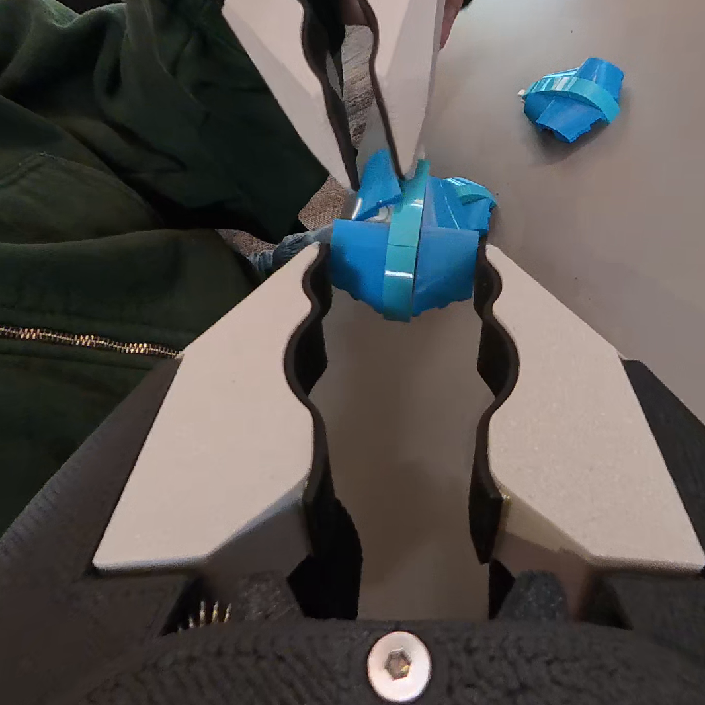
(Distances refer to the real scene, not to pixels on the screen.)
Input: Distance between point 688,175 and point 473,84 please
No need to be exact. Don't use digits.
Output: Fifteen centimetres.
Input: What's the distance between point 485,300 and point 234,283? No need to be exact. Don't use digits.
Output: Twenty-two centimetres.
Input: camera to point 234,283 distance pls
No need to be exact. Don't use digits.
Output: Thirty-two centimetres.
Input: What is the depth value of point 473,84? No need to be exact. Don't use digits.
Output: Twenty-nine centimetres.
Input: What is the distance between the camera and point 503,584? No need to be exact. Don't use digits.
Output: Sixteen centimetres.
